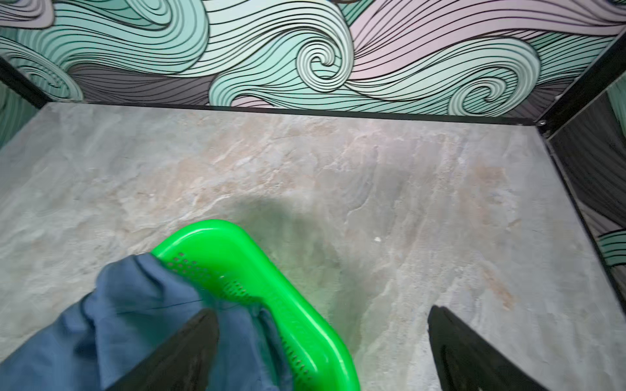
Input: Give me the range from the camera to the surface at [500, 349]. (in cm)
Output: Looks like 27.3 centimetres.
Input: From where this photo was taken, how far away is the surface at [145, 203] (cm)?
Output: I'd estimate 38.4 centimetres.
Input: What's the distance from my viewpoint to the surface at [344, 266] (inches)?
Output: Approximately 12.8 inches.
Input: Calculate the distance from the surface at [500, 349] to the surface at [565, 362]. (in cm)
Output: Just about 7.4 centimetres.
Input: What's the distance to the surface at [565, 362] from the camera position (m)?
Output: 0.265 metres or so.
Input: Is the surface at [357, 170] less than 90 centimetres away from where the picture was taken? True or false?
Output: True.
